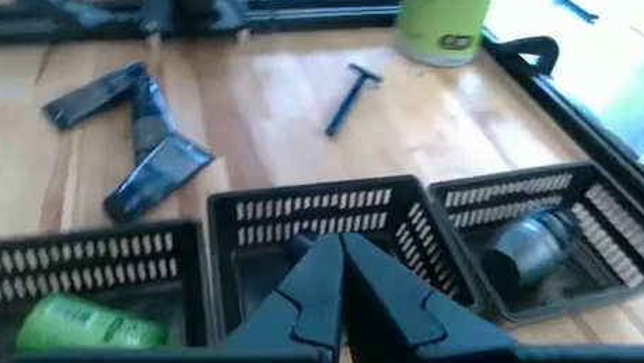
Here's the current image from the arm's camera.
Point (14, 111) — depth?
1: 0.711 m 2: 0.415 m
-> 2
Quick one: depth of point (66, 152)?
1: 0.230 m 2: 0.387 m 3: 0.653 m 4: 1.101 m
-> 2
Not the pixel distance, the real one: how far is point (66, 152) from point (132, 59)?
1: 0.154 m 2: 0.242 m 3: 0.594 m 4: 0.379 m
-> 1
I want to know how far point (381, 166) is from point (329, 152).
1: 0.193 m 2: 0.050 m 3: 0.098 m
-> 2
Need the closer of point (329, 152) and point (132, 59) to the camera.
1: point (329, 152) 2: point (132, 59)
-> 1
